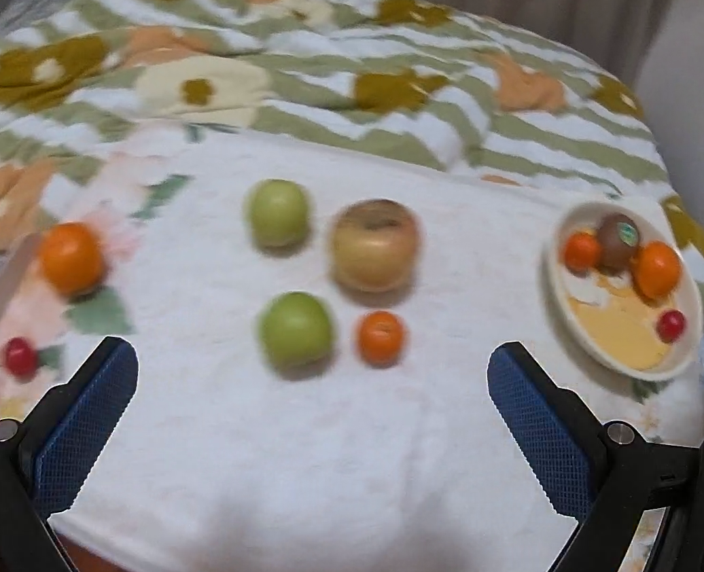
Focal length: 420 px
**Need depth of the surface at <434, 368> from the camera. [centimetres]**
30.9

**Between the white floral cloth at <290, 458> and the surface at <605, 11>, which is nearer the lens?**
white floral cloth at <290, 458>

**Estimate the camera's range to the surface at <60, 360>. [centimetres]**
27.0

**Along the camera's optical axis, how much farther is the surface at <5, 50> than the surface at <270, 208> in centimetres?**
29.2

**Where along the depth axis is the surface at <434, 174>, counting from the camera in centimetres?**
41.9

**Where along the depth axis is the surface at <575, 64>, counting from the camera in centimetres?**
96.9

